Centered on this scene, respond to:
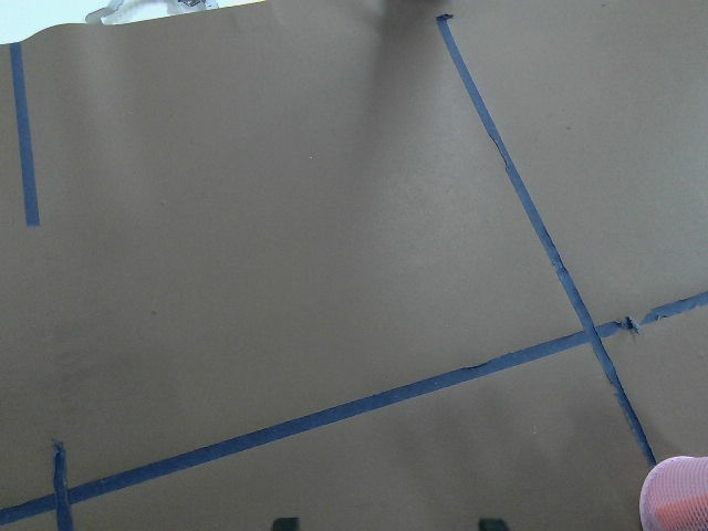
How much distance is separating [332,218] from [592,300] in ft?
0.733

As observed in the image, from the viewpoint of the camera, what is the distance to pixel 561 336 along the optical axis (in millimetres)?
406

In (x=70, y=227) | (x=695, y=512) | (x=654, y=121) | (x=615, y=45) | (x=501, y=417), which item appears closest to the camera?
(x=695, y=512)

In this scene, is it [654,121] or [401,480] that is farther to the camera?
[654,121]

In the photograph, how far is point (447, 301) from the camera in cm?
41.0

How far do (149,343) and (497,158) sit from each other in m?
0.330

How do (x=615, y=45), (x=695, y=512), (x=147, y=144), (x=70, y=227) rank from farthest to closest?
(x=615, y=45), (x=147, y=144), (x=70, y=227), (x=695, y=512)

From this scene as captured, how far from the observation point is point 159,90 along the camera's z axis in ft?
1.514

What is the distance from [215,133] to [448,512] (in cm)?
35.5

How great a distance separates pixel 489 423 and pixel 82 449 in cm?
28.5

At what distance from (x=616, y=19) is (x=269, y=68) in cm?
37.1

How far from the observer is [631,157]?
1.566 feet

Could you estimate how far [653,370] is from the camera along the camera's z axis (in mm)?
402

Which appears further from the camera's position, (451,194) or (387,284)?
(451,194)

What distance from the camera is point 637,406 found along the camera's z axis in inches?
15.36

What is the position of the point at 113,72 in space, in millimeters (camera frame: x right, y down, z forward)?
(-218, -177, 464)

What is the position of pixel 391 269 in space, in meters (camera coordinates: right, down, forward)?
(0.029, 0.001, 0.416)

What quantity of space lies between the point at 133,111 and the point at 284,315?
231 mm

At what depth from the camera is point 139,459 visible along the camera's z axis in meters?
0.350

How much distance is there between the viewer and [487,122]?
1.570 ft

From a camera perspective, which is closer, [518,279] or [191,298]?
[191,298]

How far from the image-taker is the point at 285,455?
1.174 ft

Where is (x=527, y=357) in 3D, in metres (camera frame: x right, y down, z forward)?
(0.133, 0.069, 0.398)
